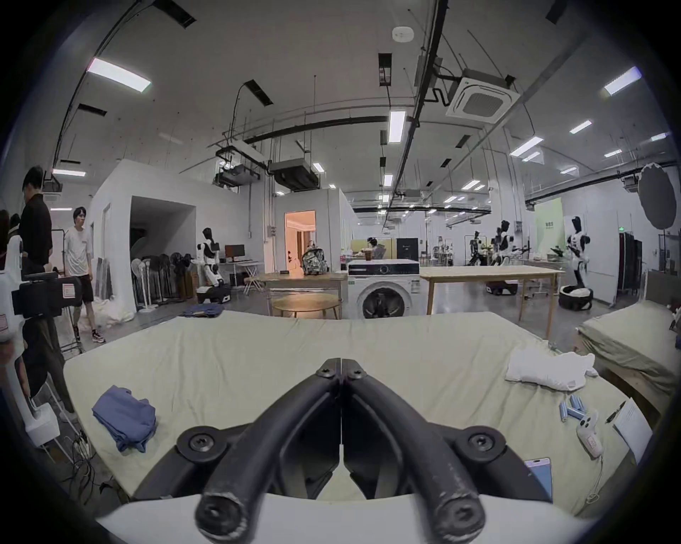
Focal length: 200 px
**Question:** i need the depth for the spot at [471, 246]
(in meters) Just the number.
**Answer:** 5.899

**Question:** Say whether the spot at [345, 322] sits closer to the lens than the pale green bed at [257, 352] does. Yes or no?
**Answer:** no

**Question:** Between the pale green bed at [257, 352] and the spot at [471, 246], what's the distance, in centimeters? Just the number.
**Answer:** 715.8

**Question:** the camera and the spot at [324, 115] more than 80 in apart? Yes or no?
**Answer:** yes

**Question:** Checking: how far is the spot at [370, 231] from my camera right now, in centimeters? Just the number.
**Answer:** 829.0

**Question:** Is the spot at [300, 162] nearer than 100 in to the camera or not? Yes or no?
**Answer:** no

